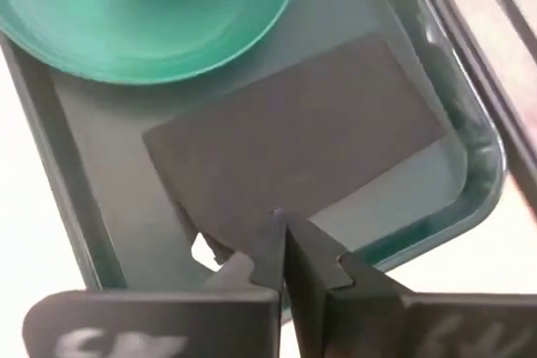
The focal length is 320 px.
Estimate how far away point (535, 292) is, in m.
0.275
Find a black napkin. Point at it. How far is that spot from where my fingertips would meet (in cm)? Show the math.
Where the fingertips would meet: pixel (282, 232), depth ≈ 10.9 cm
Black napkin: pixel (286, 144), depth ≈ 27.1 cm
Forward = object depth − fingertip depth = 27.1 − 10.9 = 16.2 cm
Right of the fingertips ≈ 1.9 cm
Down from the fingertips ≈ -4.7 cm
Straight-line distance = √(forward² + right² + down²) = √(16.2² + 1.9² + (-4.7)²) = 17.0 cm
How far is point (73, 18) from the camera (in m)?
0.264
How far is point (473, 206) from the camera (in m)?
0.270
